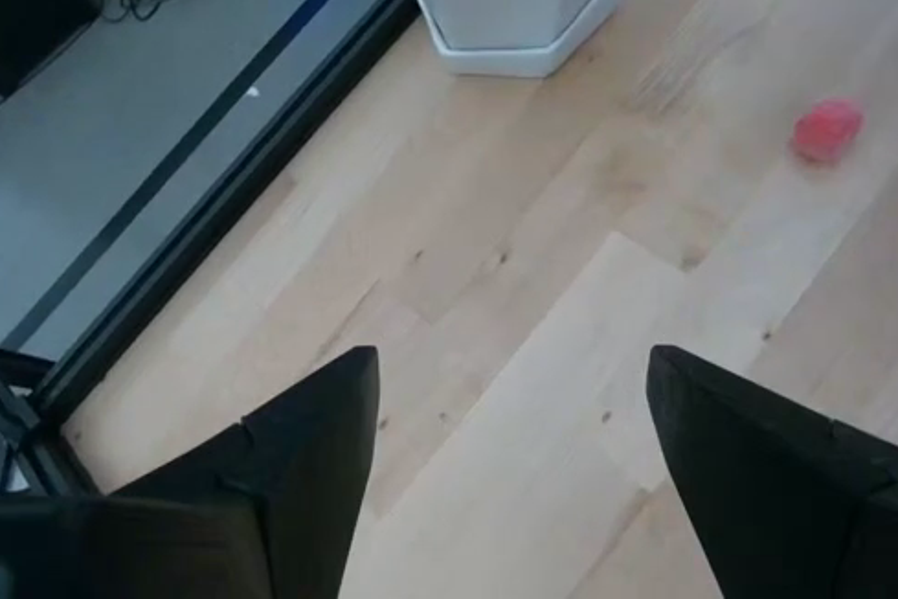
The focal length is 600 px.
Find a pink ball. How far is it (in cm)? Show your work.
Location: (829, 127)
Endpoints: (810, 112), (845, 147)
Apparent size = sqrt((845 - 810)^2 + (147 - 112)^2) = 49 px
Physical size ≈ 2.5 cm
Depth = focal length * physical size / apparent size = 600 * 2.5 / 49 = 30.6 cm
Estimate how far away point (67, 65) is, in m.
1.96
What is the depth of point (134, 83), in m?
1.81
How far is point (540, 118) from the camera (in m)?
0.36
